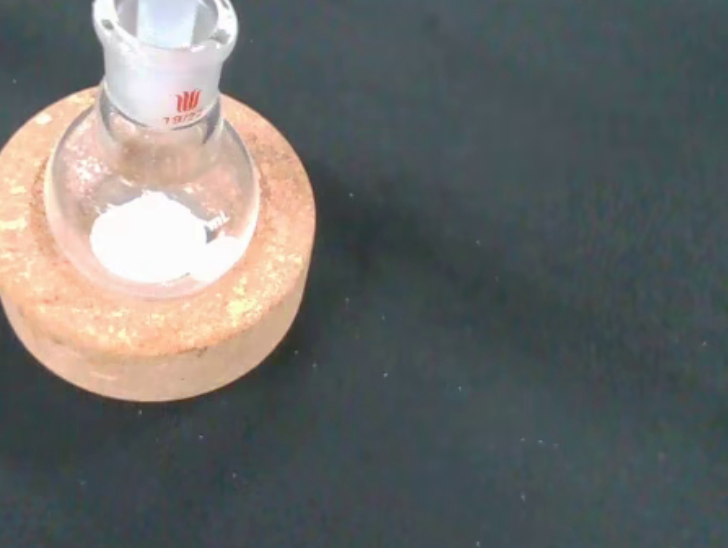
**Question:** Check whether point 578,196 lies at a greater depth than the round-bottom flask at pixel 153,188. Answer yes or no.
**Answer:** yes

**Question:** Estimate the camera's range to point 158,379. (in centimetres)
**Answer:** 23.7

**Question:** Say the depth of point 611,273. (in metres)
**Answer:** 0.291

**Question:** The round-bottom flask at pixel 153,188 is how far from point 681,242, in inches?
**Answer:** 6.4

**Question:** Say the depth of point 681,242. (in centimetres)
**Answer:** 30.1

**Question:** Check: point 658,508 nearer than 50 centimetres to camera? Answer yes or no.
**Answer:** yes

